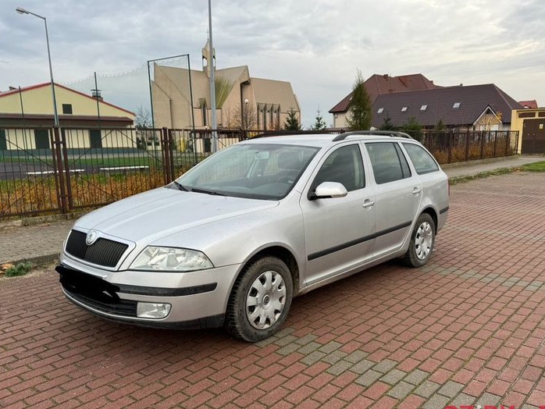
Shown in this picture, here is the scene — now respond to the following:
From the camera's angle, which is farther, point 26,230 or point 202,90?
point 202,90

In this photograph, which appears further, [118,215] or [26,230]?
[26,230]

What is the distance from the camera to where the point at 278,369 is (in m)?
3.32

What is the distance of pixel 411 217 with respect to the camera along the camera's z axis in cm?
544

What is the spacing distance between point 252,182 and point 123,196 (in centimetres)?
635

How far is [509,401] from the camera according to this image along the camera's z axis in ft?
9.58

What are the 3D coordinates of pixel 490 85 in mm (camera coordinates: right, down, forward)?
(23761, -12965, 49762)

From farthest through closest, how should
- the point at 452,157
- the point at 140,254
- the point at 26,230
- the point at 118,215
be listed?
the point at 452,157 → the point at 26,230 → the point at 118,215 → the point at 140,254

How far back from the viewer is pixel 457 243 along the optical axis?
7.25m

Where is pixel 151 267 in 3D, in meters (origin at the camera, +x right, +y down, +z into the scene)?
(-0.87, 0.45, 3.24)

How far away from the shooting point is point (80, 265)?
357 centimetres

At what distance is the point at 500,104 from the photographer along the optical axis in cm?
4738

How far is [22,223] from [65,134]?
6.34 feet

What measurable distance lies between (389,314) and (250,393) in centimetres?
184

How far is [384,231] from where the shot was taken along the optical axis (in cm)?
499

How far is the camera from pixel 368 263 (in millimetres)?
4891

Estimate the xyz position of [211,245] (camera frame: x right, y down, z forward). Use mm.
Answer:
(-450, 301, 3316)

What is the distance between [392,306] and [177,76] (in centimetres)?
3799

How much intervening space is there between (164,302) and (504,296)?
11.8 ft

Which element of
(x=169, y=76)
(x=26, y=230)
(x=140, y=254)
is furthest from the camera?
(x=169, y=76)

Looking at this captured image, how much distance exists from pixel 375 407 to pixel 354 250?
1.93 metres

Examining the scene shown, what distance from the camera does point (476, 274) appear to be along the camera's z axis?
18.4 feet

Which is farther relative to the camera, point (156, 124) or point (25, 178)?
point (156, 124)
